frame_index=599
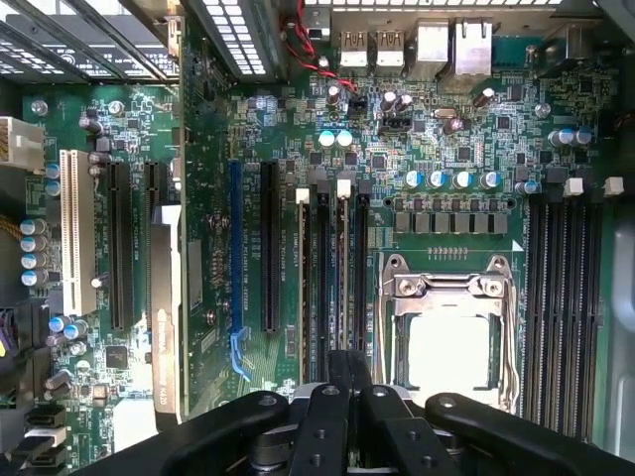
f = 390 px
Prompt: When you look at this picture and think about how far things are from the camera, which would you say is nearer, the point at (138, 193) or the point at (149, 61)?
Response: the point at (149, 61)

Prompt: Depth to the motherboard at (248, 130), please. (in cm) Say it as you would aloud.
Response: twenty-one centimetres

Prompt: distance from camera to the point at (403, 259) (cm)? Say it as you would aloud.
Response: twenty-one centimetres

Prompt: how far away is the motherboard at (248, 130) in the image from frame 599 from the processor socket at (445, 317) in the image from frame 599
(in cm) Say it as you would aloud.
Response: fifteen centimetres

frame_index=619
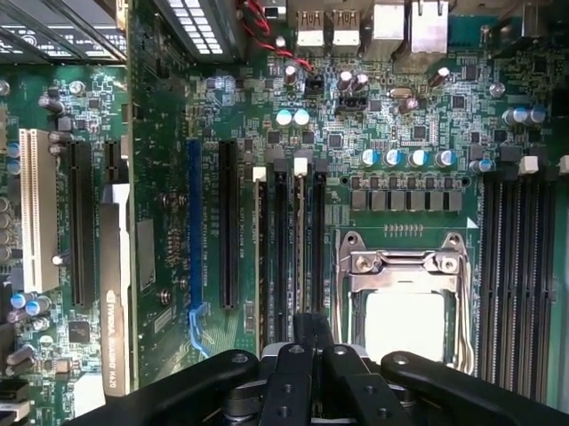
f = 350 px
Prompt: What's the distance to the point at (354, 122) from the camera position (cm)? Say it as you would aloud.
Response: nineteen centimetres

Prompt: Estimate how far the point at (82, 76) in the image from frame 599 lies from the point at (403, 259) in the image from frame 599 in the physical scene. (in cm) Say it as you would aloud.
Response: nineteen centimetres

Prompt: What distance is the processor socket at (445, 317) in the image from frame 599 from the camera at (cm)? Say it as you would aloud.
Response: twenty-one centimetres

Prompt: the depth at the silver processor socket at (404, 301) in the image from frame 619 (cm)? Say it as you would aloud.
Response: nineteen centimetres

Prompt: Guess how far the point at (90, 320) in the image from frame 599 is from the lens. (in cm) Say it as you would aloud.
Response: twenty-two centimetres

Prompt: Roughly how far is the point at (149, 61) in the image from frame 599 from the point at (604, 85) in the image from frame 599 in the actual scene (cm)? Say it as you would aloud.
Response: twenty-three centimetres

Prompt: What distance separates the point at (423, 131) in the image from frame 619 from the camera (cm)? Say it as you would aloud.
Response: nineteen centimetres

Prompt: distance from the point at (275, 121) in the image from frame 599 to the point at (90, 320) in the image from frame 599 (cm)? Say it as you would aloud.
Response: fifteen centimetres

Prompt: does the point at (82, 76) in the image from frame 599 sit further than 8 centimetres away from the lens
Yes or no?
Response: yes

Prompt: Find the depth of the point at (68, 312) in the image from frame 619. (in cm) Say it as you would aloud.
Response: twenty centimetres

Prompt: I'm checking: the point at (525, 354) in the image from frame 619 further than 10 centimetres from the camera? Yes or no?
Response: yes

